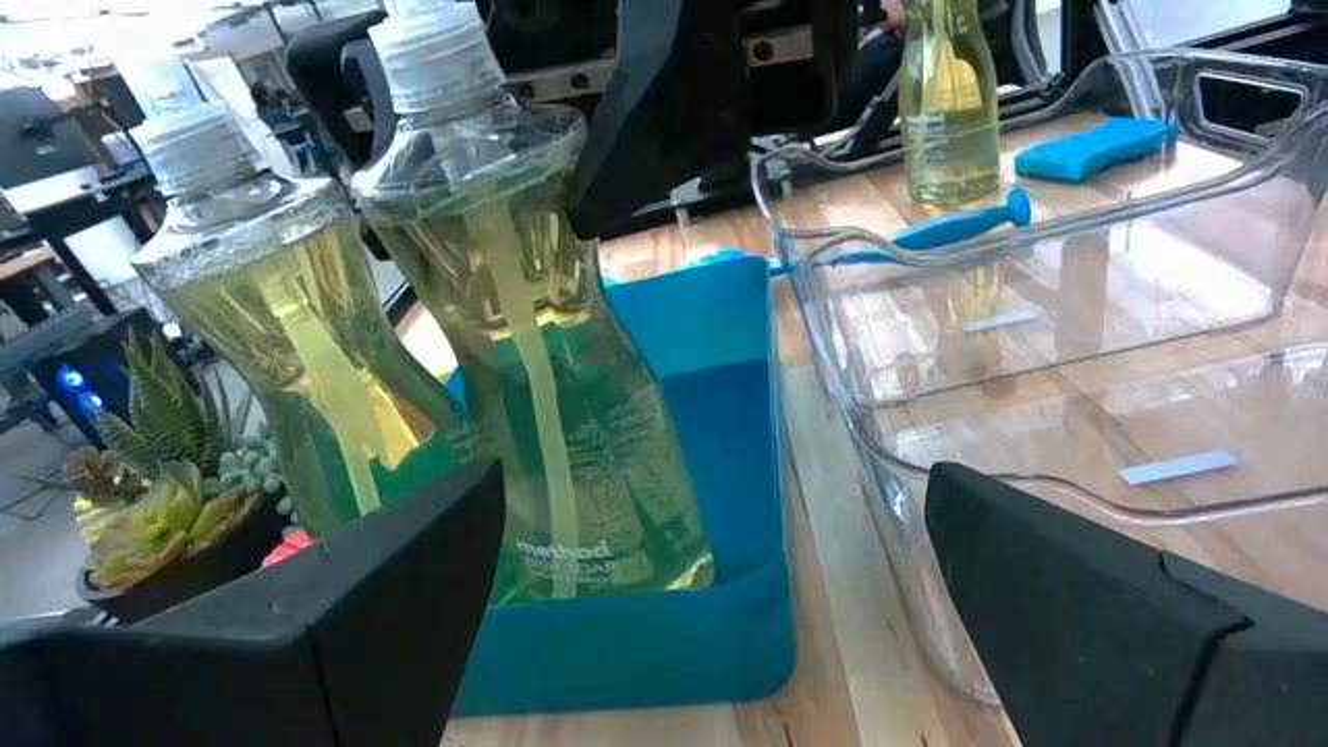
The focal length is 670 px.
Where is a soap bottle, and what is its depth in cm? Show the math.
Location: (252, 262)
Edge pixels: (216, 349), (363, 253)
Size in the image = √((363 − 216)² + (349 − 253)²) = 176 px
Real size ≈ 5.3 cm
Depth = focal length × real size / size in the image = 670 × 5.3 / 176 = 20.2 cm
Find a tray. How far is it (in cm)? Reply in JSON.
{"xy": [685, 646], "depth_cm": 23.0}
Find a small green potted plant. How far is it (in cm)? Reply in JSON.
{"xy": [181, 488], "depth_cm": 33.5}
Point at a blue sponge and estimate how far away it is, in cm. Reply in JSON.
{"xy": [1071, 156], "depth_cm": 54.3}
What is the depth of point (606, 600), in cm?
21.9
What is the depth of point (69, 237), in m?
3.502
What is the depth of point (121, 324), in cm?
315.9
